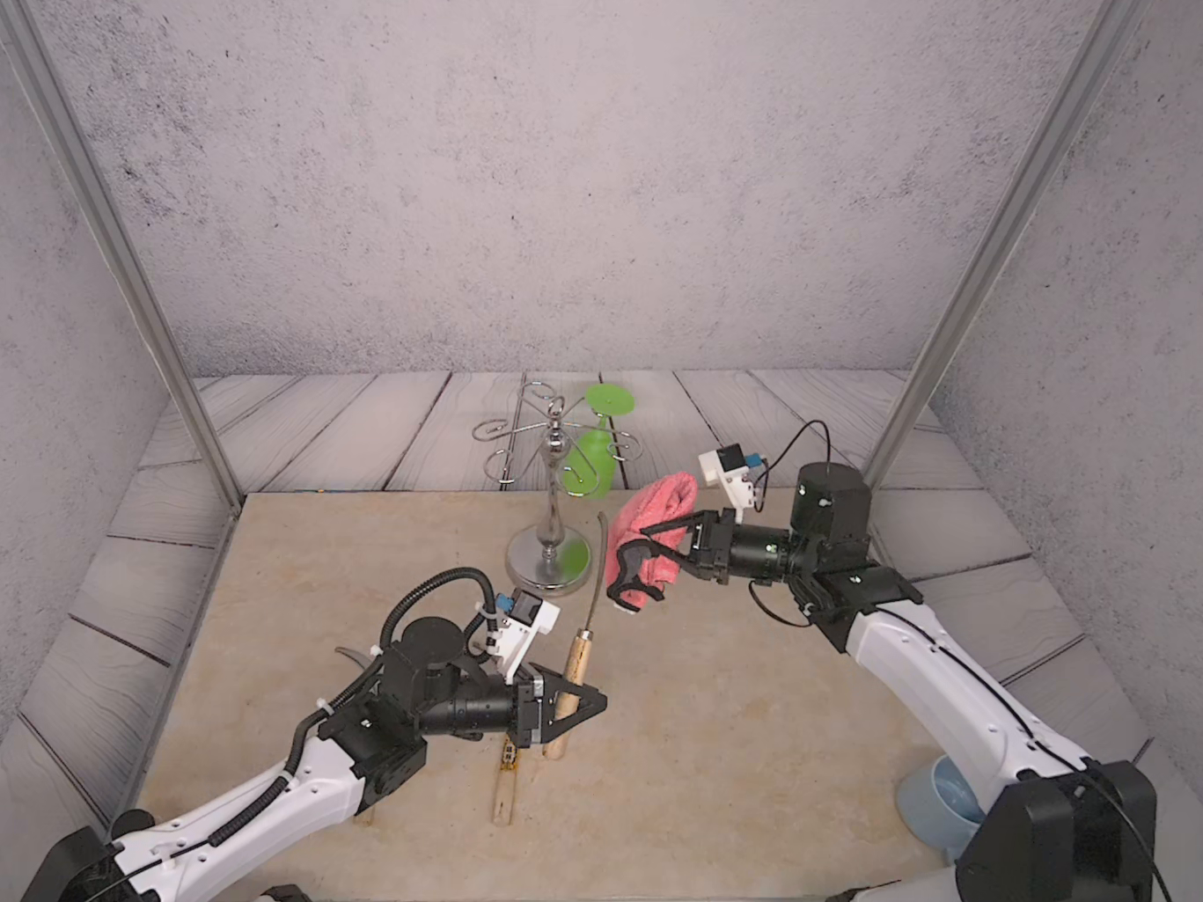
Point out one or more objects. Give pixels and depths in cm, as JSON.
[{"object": "chrome glass holder stand", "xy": [551, 554], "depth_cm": 111.4}, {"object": "green plastic goblet", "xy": [595, 451], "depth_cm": 100.7}]
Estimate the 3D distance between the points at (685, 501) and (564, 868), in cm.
47.4
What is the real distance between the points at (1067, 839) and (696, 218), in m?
0.798
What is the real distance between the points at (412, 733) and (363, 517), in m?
0.680
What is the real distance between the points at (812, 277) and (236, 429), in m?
0.957
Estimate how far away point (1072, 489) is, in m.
0.808
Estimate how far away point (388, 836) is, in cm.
84.7
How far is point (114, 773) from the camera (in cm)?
91.5
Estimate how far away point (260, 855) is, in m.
0.496
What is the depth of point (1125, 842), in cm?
42.4
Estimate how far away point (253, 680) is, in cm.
100.3
